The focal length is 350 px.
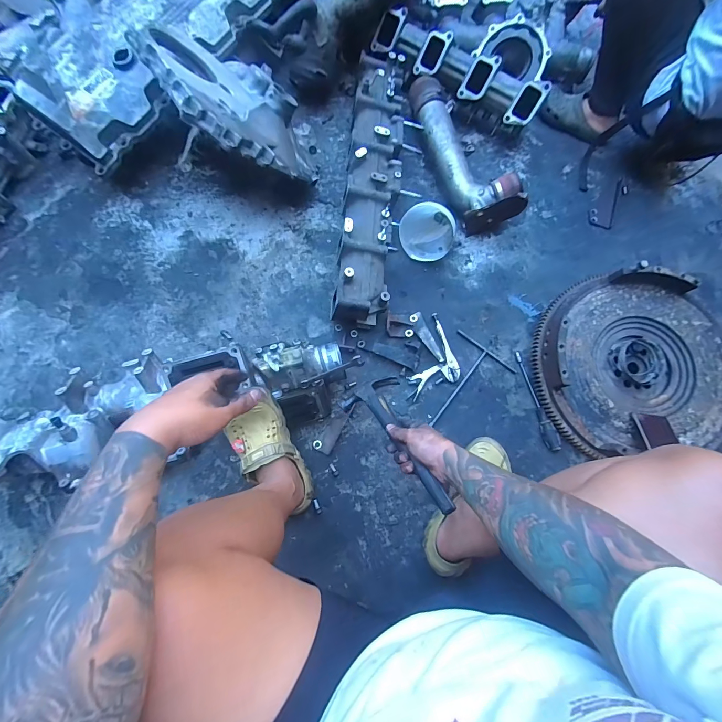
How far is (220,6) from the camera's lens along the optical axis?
877mm

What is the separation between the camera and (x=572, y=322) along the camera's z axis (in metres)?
0.818

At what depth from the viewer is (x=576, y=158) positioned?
3.378 feet

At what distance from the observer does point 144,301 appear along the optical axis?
91.9cm

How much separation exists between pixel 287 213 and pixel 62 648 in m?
0.984

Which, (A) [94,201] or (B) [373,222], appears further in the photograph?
(A) [94,201]

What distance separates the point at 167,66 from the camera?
0.682 m

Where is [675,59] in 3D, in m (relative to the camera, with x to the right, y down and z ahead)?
(0.711, -0.682, 0.790)

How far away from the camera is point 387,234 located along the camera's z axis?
0.924 meters

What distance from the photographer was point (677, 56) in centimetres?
78.4

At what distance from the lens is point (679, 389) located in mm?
817

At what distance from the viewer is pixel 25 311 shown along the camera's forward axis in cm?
88.8

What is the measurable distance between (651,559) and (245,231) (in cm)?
103.1

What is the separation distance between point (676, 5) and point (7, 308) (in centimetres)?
169.8

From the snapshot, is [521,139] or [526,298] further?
[521,139]

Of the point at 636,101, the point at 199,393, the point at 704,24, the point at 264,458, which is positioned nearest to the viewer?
the point at 199,393

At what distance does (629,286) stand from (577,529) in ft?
2.441

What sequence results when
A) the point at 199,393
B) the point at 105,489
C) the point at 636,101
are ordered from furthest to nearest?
the point at 636,101
the point at 199,393
the point at 105,489

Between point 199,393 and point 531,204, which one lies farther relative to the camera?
point 531,204

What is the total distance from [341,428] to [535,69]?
3.738ft

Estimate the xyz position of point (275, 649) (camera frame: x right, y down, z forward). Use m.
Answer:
(-0.078, 0.263, 0.317)

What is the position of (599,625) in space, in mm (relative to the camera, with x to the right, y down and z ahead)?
(208, 231, 305)

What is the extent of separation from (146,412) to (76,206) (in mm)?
1012
